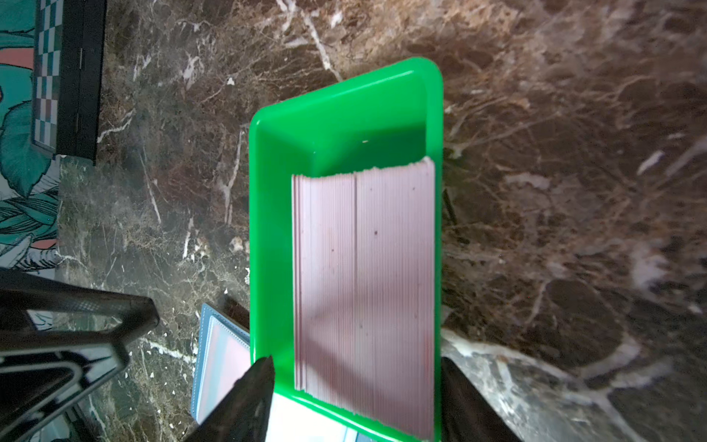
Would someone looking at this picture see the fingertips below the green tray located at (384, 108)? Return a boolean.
true
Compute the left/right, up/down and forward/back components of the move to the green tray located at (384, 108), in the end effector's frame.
14 mm to the right, then 83 mm up, then 53 mm forward
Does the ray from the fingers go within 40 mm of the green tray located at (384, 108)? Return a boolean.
false
